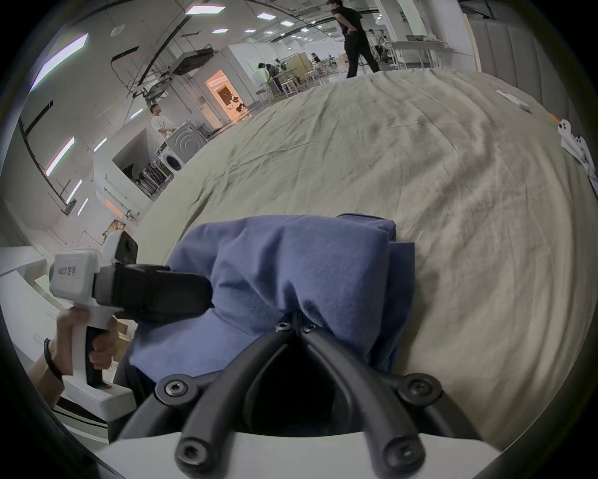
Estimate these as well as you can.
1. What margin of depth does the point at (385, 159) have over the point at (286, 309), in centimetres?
7.3
